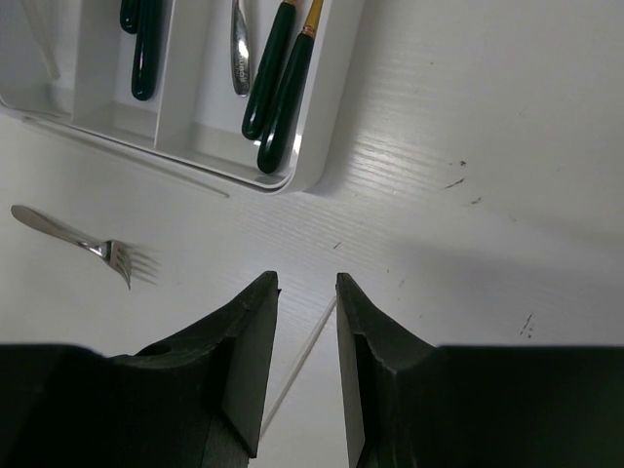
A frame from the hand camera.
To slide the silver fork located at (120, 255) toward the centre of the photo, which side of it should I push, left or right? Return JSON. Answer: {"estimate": "left"}
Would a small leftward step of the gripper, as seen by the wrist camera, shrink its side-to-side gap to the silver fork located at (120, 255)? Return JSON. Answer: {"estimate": "yes"}
